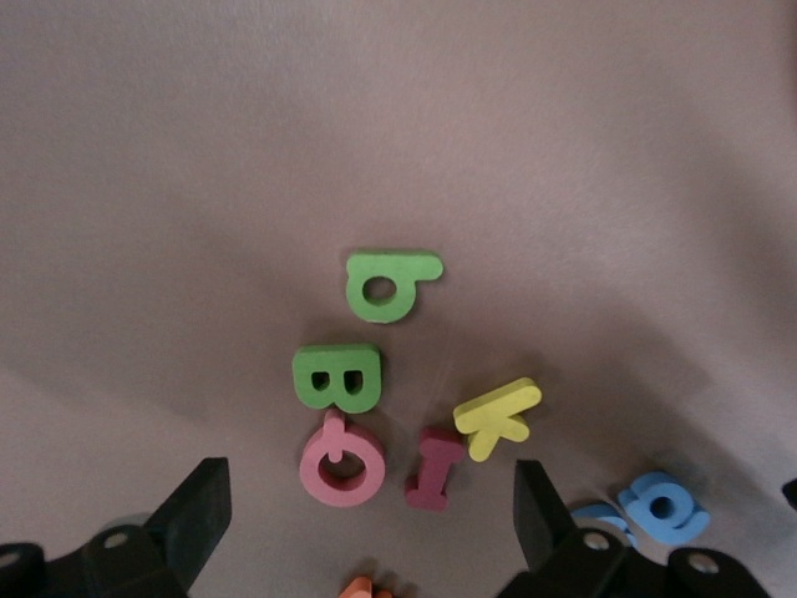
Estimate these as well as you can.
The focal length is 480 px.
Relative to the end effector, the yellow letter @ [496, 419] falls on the right.
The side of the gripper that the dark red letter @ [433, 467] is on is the right.
